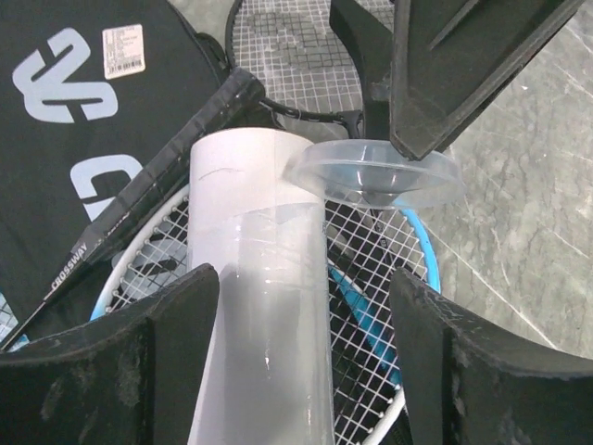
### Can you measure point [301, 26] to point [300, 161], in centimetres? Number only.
31.4

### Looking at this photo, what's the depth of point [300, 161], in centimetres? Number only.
14.8

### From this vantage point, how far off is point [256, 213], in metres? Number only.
0.165

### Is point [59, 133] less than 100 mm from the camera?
No

